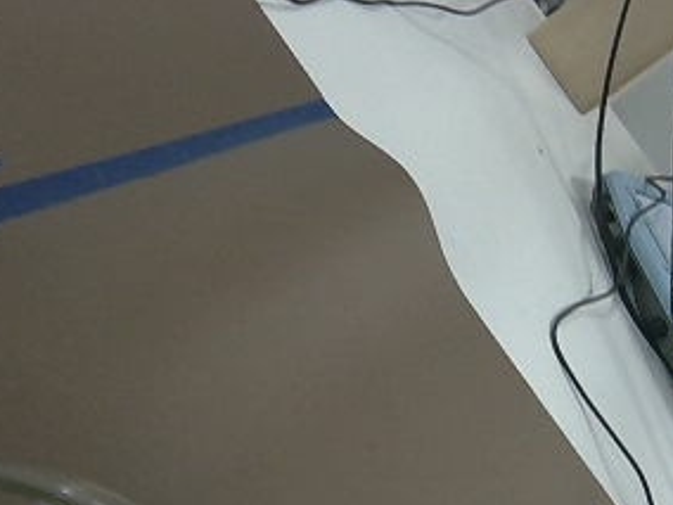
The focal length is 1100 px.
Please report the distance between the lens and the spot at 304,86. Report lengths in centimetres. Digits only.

45.8

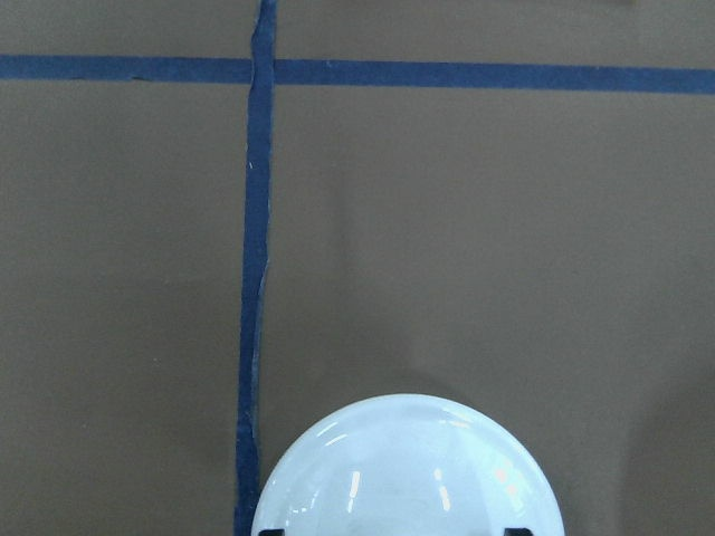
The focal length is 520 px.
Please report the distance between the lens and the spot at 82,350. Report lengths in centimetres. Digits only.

20.0

